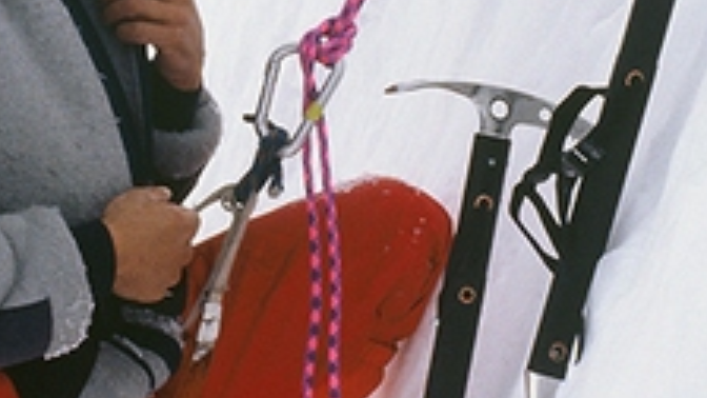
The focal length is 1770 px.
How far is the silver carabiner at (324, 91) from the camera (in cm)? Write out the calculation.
Edge pixels: (299, 45), (257, 140)
Physical span ~ 13.6 cm
Apparent span = sqrt((299 - 257)**2 + (140 - 45)**2) = 104 px
Depth = focal length * physical span / apparent span = 1770 * 13.6 / 104 = 231.5 cm
